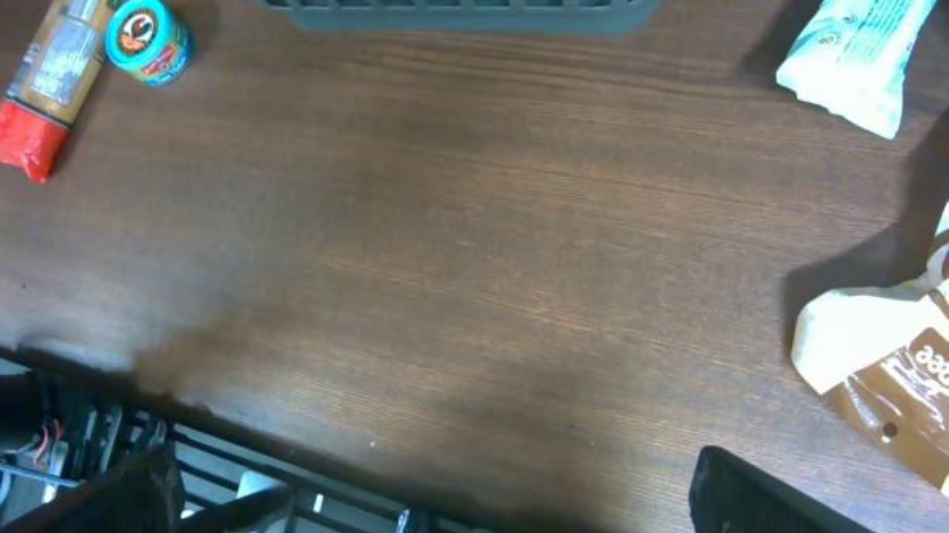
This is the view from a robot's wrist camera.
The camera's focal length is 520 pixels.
**Would you be wrong to say the pouch at (886, 356) is in neither the centre nor the right of the picture?**
yes

**Compared with panning left, does panning the camera right carry less or more chance of the pouch at (886, 356) blocking the middle of the view?**
more

**Which side of the image centre is crowded by the teal-white packet at (853, 46), right or left?**
right

**A horizontal line sweeps up the photo from the bottom edge. Which of the teal-white packet at (853, 46) or the pouch at (886, 356) does it touch first?**
the pouch

**If this photo were rotated 180 degrees, which would then sit nearer the bottom edge, the teal-white packet at (853, 46) or the pouch at (886, 356)?**
the teal-white packet

